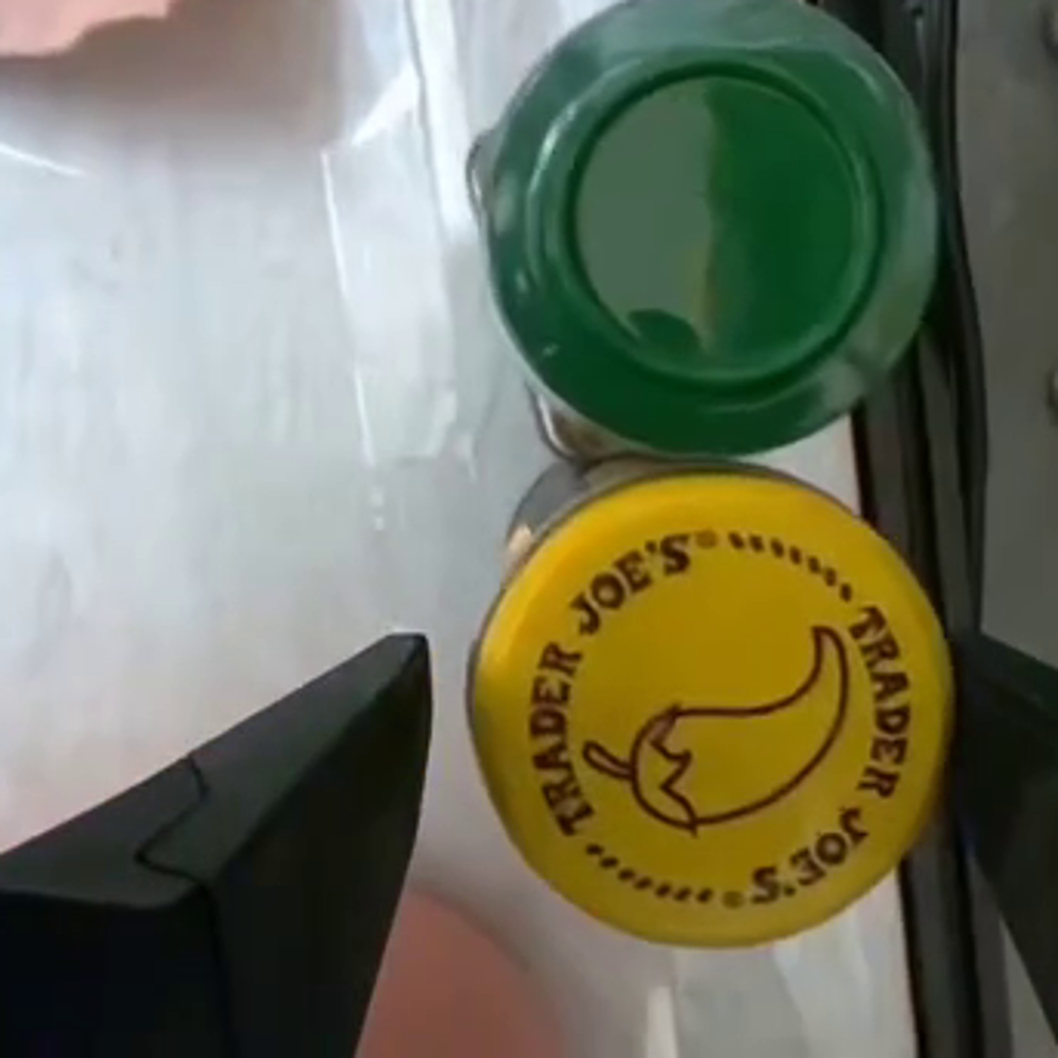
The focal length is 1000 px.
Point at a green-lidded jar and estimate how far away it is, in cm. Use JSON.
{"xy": [698, 168], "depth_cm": 9.5}
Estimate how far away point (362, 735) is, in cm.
8.2
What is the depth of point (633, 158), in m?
0.095
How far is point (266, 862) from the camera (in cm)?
6.4
